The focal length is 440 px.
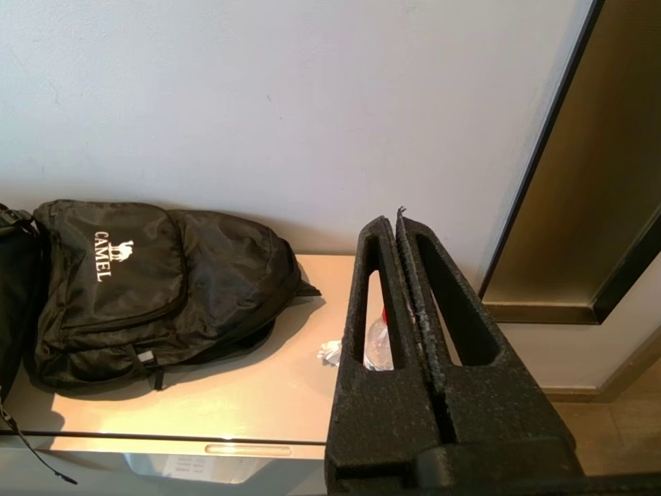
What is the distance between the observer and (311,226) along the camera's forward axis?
0.760 m

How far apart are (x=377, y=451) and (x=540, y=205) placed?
2.380 feet

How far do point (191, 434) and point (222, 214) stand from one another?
33.2 centimetres

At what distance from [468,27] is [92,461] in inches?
29.18

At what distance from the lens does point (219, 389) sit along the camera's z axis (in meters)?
0.637

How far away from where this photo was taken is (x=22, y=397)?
62.8 centimetres

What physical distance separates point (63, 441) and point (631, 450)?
1449mm

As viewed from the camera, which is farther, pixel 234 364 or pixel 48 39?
pixel 234 364

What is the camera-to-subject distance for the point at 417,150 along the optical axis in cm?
63.1

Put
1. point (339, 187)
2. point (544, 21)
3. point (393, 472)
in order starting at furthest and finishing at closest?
1. point (339, 187)
2. point (544, 21)
3. point (393, 472)

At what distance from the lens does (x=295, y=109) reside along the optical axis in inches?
23.26

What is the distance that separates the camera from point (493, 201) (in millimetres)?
700

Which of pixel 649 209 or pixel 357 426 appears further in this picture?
pixel 649 209

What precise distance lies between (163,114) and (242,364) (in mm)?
372

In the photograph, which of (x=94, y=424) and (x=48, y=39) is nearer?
(x=48, y=39)

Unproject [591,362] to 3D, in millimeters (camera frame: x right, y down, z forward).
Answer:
(697, 305, 1166)

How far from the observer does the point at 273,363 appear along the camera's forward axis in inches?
25.91

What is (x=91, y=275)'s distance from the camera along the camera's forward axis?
62.7 cm

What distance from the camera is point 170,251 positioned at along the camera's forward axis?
67.0 centimetres

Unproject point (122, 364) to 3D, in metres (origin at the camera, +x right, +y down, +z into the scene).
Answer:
(-0.283, 0.160, 0.603)

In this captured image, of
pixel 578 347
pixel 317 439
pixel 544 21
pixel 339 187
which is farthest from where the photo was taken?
pixel 578 347

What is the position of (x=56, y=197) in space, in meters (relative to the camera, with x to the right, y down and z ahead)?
(-0.459, -0.085, 0.743)

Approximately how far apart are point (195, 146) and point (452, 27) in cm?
37.9
